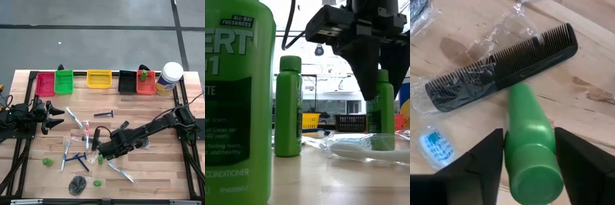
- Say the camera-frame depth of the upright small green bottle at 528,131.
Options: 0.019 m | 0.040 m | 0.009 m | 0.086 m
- 0.086 m
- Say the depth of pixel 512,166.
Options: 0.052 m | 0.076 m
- 0.076 m
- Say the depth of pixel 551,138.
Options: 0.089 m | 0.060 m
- 0.089 m
